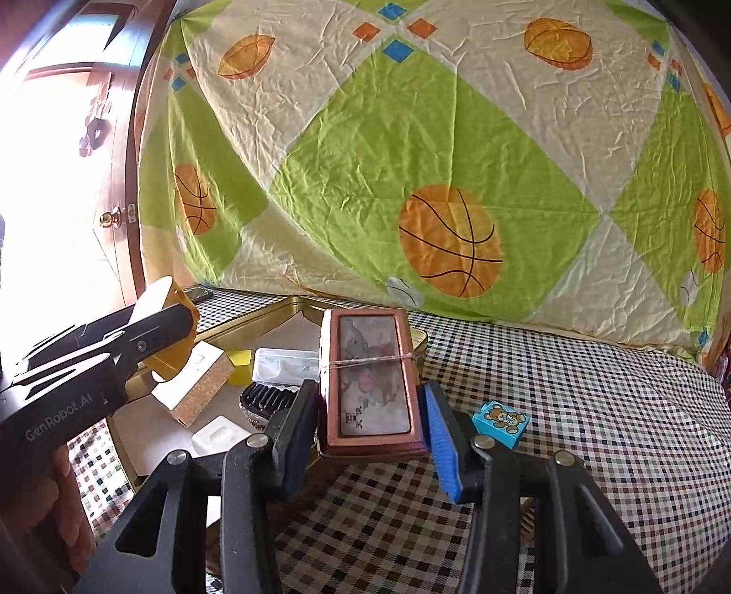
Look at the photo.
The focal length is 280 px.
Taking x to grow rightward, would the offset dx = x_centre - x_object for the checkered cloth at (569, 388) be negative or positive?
Negative
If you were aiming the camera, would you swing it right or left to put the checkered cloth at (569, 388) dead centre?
Right
